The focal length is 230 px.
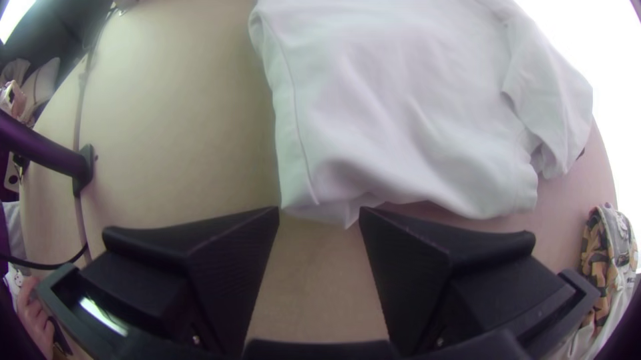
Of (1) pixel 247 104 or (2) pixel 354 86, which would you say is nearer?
(2) pixel 354 86

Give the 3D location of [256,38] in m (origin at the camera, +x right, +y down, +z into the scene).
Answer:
(-0.045, -0.079, 0.140)

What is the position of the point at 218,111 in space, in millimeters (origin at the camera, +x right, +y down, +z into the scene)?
(-81, -33, 167)

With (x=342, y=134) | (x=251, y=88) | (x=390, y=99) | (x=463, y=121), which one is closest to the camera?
(x=342, y=134)

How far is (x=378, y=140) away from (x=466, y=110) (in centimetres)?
10.0

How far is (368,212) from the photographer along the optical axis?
90 mm

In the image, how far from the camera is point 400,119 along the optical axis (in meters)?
0.122

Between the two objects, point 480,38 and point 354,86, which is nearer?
point 354,86

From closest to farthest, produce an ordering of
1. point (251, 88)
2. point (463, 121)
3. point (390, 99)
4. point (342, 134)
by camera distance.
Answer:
point (342, 134) → point (390, 99) → point (463, 121) → point (251, 88)

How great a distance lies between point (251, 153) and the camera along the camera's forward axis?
156 mm

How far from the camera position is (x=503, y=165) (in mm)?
123

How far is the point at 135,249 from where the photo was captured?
38mm

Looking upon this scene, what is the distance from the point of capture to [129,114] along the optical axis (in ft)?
0.551

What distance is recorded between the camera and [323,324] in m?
0.121

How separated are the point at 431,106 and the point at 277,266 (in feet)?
0.491

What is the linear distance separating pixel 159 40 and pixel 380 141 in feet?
0.891

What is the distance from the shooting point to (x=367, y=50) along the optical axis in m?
0.124

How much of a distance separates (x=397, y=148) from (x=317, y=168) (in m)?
0.045

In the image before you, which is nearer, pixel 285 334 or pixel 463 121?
pixel 285 334

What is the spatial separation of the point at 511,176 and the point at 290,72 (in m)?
0.160

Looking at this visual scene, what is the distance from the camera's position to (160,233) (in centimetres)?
4.8

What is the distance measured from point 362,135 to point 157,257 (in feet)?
0.311

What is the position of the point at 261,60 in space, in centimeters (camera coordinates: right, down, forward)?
(-5.1, -7.9, 18.1)
